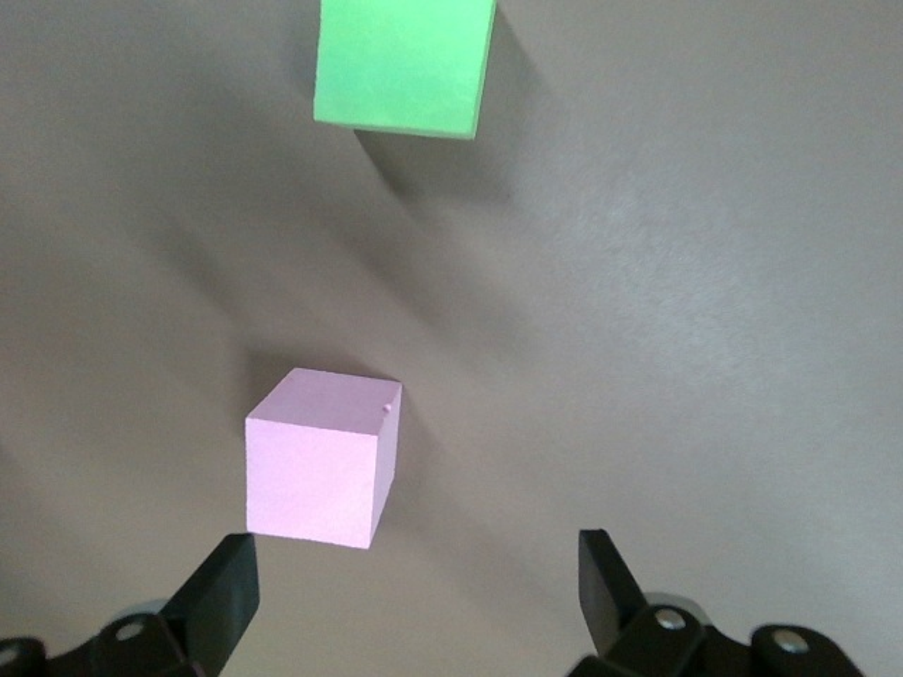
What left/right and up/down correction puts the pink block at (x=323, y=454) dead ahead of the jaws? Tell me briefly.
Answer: The offset is 4.6 centimetres left and 0.1 centimetres up.
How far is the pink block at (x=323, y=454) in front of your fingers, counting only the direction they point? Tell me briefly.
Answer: Still 7.6 centimetres.
